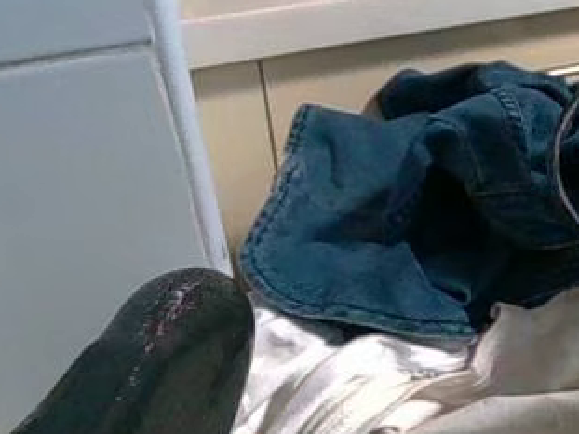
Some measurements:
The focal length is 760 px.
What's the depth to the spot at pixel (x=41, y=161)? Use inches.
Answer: Around 12.9 in.
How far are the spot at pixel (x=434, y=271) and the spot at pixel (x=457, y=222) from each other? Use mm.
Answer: Around 38 mm.
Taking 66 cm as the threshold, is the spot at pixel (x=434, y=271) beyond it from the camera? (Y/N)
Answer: N.
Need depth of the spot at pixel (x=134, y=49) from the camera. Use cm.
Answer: Around 31.6 cm.
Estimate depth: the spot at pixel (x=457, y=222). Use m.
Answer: Around 0.406 m.
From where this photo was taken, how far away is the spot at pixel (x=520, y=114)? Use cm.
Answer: Around 37.9 cm.
